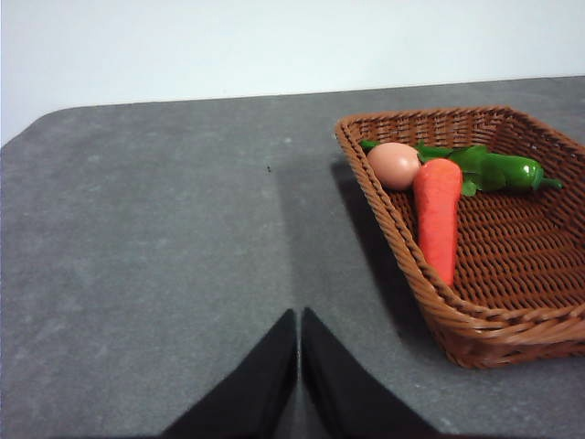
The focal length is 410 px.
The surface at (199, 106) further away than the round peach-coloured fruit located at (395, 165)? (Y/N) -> Y
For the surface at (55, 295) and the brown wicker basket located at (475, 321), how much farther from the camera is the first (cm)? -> Looks like 12.1 cm.
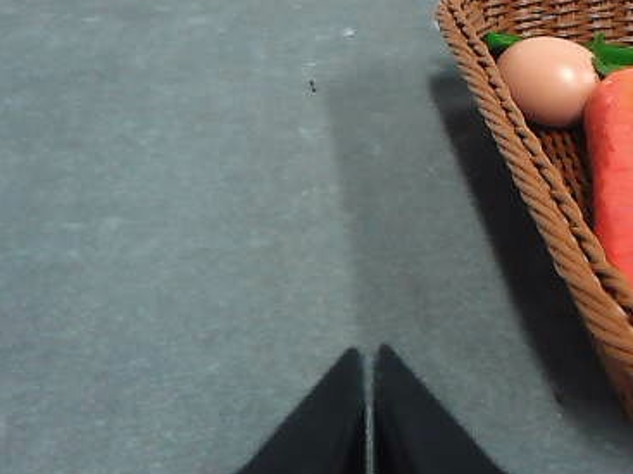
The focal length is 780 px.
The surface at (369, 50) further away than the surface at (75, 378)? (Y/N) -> Y
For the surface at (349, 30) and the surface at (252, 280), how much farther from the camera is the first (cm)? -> Looks like 20.9 cm.
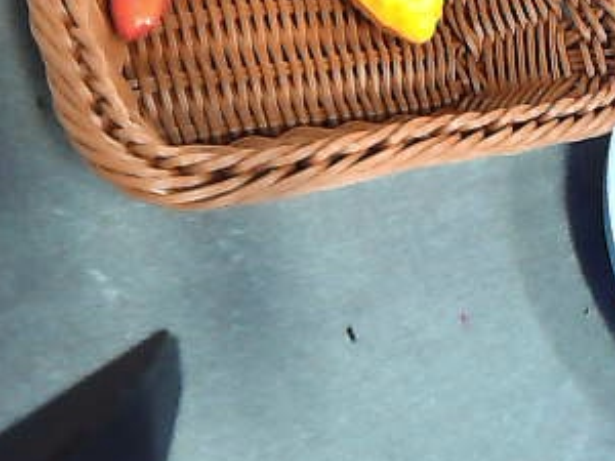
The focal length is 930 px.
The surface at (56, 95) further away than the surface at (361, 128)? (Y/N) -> N
